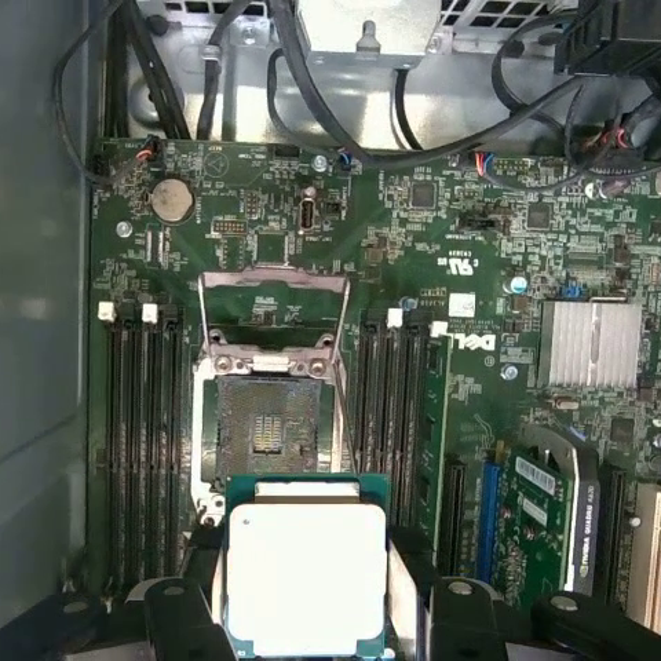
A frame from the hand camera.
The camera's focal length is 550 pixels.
Operator: In terms of width, is the finned silver heatsink smaller than 10 centimetres? Return a boolean.
Robot: true
Operator: Which way along the image's horizontal axis does the green motherboard located at column 444, row 282 need to go to meet the finned silver heatsink? Reply with left or right.
Robot: right
